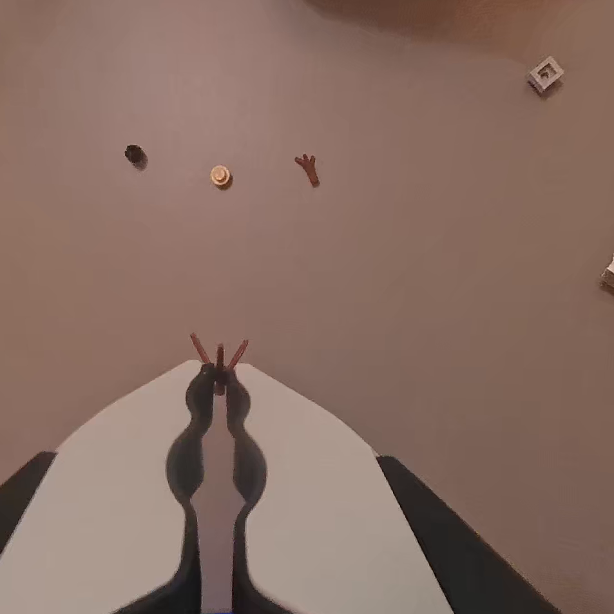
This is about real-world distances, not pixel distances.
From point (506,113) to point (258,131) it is 9.3 centimeters.
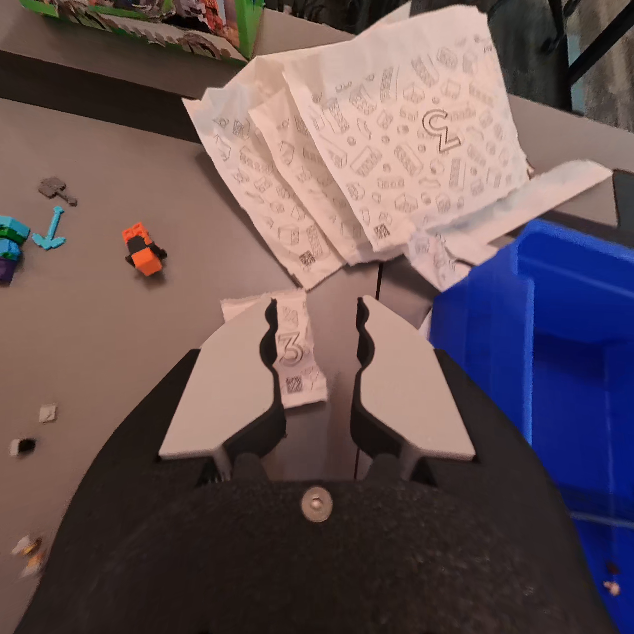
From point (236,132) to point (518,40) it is 214.6 centimeters.
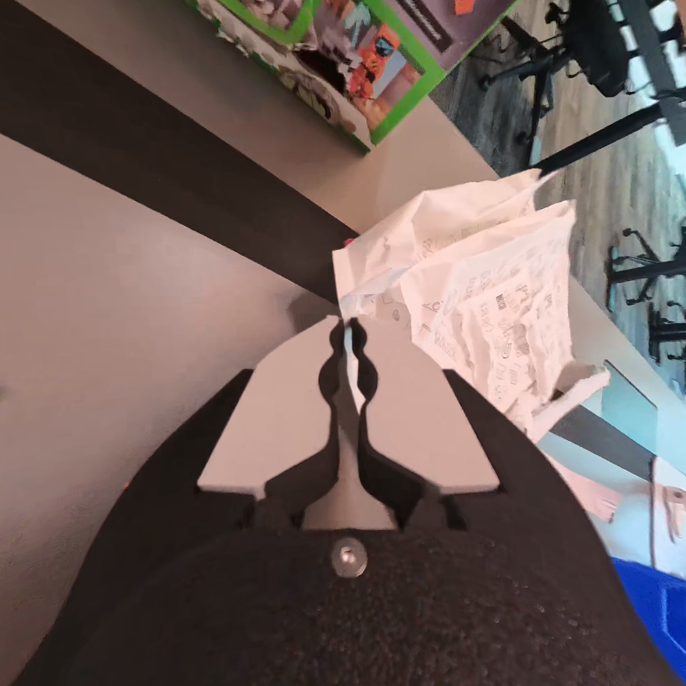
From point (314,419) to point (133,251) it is 10.4 centimeters.
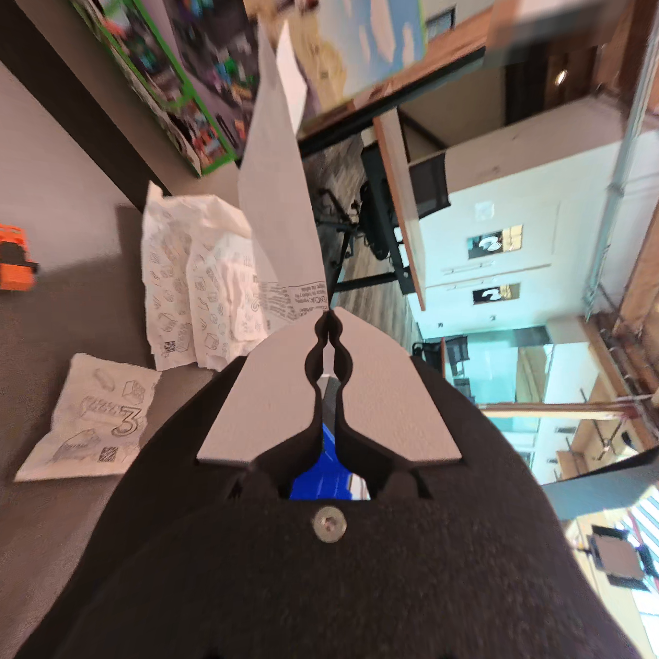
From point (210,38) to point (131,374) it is 29.8 centimeters.
